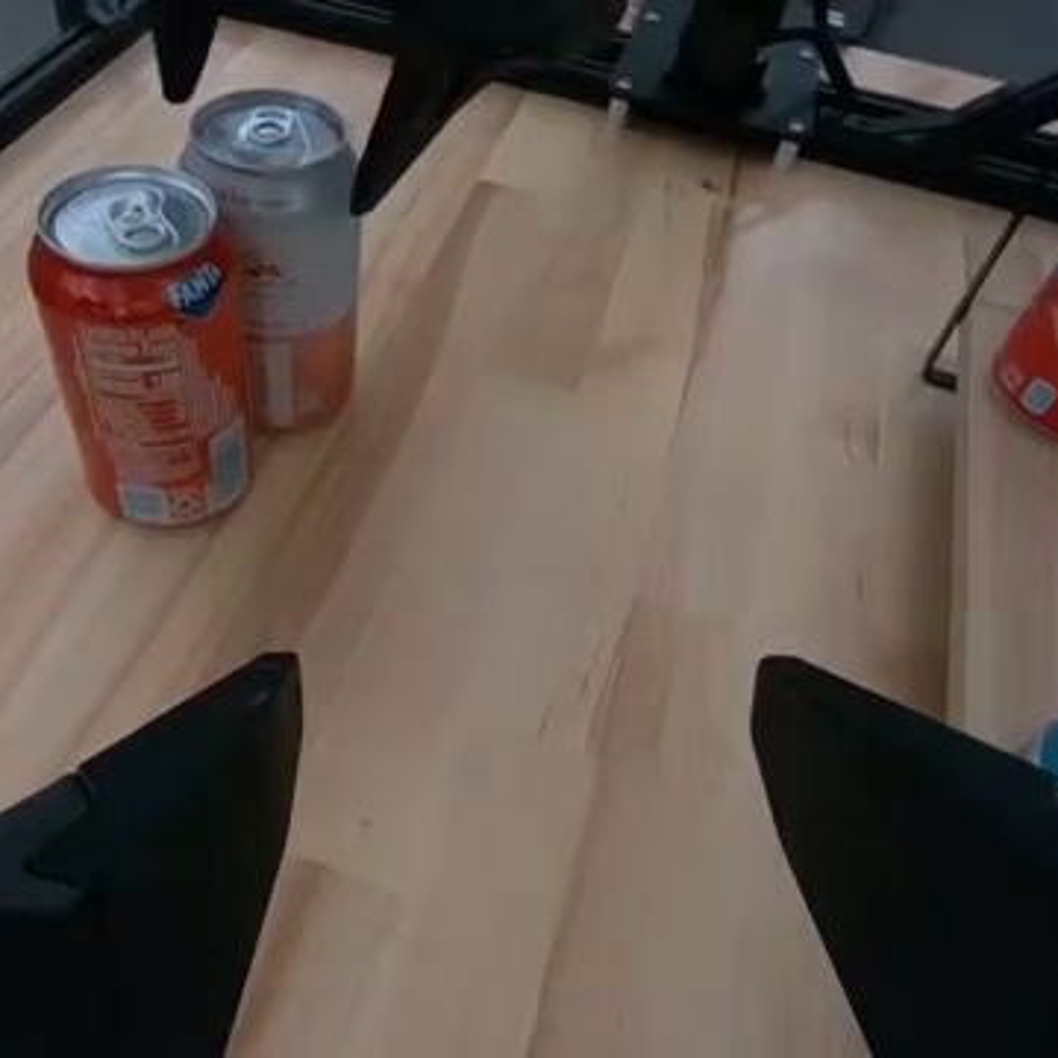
The camera sees the orange can at (133, 254) at a depth of 0.282 m.
Judging from the image, the orange can at (133, 254) is about 0.125 m long.
Side to side, the width of the orange can at (133, 254) is about 0.061 m.
The camera is separated from the silver can at (271, 157) by 0.321 m.
